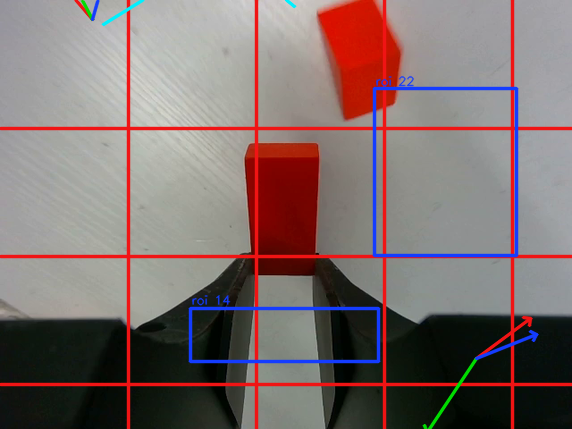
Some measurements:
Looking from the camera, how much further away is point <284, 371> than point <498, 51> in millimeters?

About 76 mm.

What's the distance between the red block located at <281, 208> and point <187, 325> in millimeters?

About 57 mm.

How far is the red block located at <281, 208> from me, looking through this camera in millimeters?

About 120 mm.

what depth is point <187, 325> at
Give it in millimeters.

About 73 mm.

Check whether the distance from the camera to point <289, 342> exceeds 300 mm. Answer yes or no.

No.

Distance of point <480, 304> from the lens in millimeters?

About 207 mm.

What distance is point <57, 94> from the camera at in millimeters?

About 155 mm.

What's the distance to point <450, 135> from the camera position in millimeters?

About 166 mm.

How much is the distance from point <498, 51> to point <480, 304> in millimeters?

About 139 mm.

